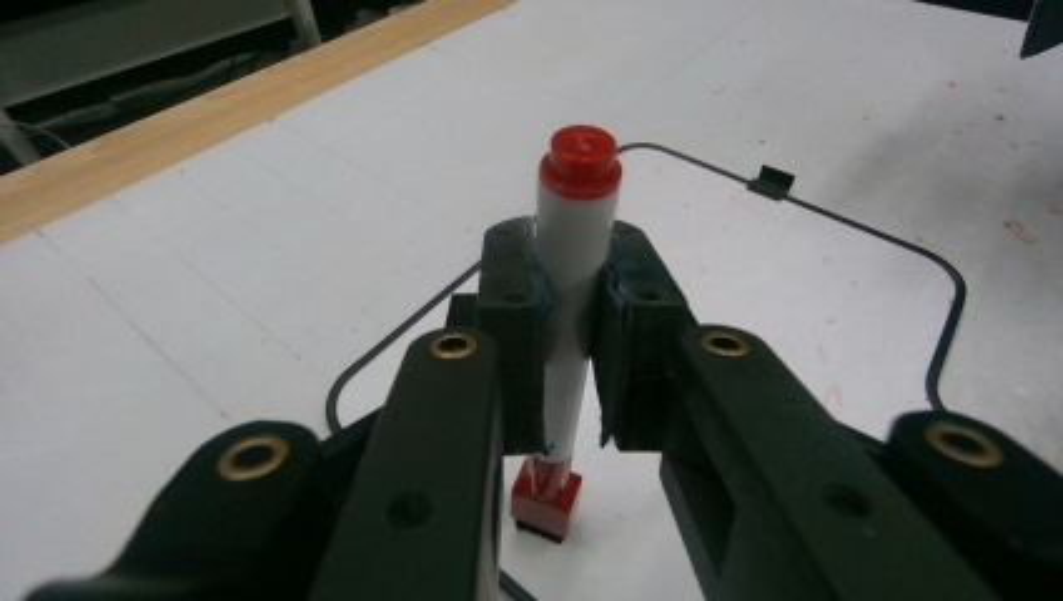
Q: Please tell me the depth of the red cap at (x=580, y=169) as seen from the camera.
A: I'd estimate 8.0 centimeters.
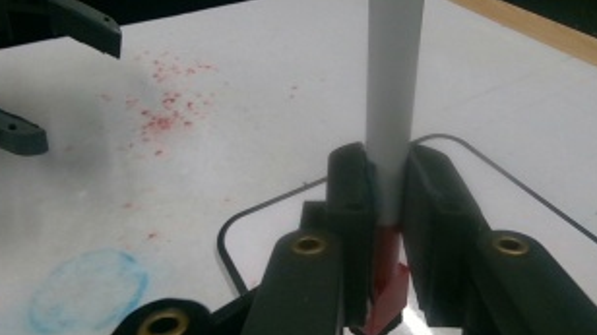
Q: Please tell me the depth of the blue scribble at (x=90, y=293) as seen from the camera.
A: I'd estimate 18.7 centimeters.
